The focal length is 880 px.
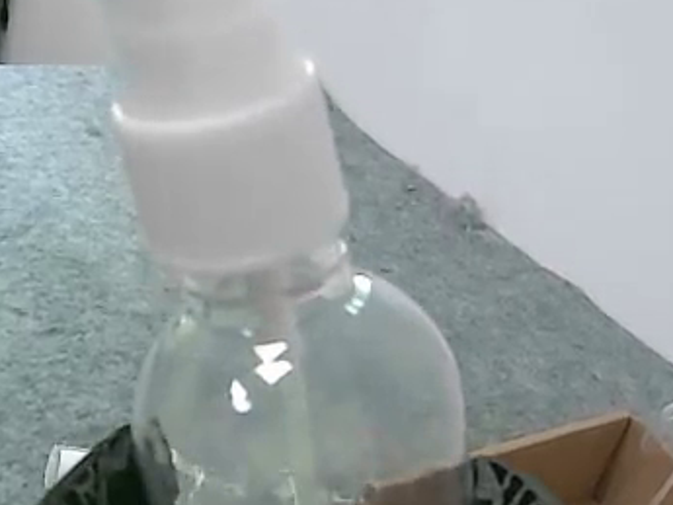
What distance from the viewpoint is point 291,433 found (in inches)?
4.33

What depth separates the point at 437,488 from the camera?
0.376 ft

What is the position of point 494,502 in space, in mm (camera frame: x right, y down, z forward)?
(20, 32, 110)

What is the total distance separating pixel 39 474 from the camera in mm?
357

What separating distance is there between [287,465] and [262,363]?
1.4 cm

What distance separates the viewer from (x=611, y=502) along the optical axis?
0.41 metres

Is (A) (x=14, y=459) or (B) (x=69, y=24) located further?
(B) (x=69, y=24)

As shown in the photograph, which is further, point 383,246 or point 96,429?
point 383,246

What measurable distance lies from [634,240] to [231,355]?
1.655 feet

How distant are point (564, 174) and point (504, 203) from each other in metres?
0.06

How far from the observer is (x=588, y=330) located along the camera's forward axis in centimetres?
56.4

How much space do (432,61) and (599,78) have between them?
0.490 ft

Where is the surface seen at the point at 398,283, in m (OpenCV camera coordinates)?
(0.040, 0.020, 0.555)

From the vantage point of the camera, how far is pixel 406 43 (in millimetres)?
696

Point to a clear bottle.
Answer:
(287, 381)

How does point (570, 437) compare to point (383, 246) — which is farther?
point (383, 246)

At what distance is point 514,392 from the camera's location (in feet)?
1.60

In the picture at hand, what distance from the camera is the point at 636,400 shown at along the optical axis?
0.51 metres
